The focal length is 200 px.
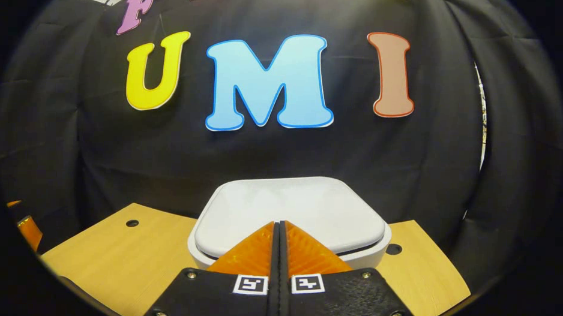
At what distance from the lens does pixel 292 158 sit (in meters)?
0.534

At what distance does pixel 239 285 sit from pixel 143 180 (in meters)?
0.743

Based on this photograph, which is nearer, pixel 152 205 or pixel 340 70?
pixel 340 70

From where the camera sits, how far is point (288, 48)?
1.420 feet

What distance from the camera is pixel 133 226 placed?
0.497 metres

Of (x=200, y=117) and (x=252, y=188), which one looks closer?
(x=252, y=188)

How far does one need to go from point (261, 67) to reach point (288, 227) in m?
0.452

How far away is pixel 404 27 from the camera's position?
38.7 centimetres

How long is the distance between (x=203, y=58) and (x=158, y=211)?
2.217 feet

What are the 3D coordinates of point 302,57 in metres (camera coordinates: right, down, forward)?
(0.055, -0.295, 0.437)

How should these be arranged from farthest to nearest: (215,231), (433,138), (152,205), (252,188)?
1. (152,205)
2. (433,138)
3. (252,188)
4. (215,231)

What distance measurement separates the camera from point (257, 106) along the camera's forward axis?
476 mm

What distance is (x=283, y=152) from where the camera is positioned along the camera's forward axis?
52.6 cm

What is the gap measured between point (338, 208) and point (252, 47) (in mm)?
501

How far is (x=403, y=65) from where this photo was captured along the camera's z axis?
0.434m

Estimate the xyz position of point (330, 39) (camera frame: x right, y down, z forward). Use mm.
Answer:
(139, -370, 428)

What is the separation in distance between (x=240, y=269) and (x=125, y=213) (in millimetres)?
820

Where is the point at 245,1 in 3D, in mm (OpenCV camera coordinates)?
(-115, -563, 408)

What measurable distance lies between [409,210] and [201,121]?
2.623 ft

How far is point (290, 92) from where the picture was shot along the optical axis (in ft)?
1.512

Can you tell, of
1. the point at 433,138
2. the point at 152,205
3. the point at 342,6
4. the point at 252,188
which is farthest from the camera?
the point at 152,205

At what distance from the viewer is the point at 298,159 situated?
53.5cm

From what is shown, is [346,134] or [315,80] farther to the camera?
[346,134]
